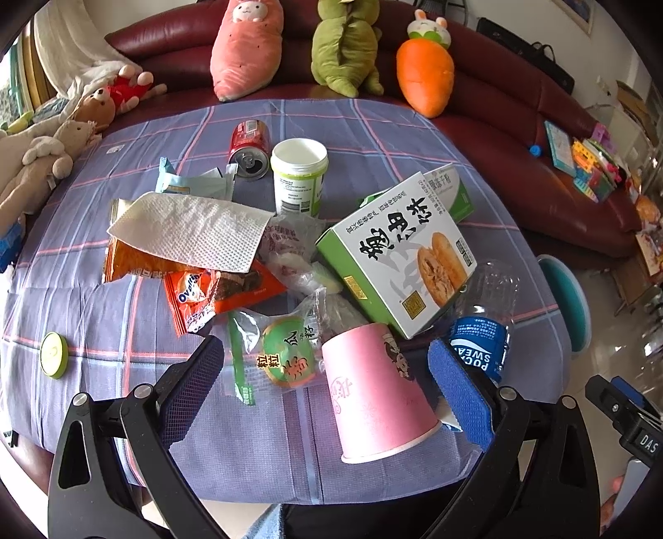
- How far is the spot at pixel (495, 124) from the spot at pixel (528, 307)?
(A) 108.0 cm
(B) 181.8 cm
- (A)
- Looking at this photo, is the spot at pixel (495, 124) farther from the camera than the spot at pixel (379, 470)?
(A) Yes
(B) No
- (A)
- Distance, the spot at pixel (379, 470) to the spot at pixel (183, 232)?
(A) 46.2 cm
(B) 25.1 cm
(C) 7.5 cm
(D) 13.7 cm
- (B)
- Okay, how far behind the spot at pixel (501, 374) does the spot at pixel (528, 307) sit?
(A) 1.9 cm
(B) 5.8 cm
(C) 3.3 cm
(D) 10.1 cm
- (D)
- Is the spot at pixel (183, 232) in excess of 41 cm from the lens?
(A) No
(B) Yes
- (A)
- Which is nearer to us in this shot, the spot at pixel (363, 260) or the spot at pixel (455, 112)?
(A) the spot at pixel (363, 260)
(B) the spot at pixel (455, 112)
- (A)
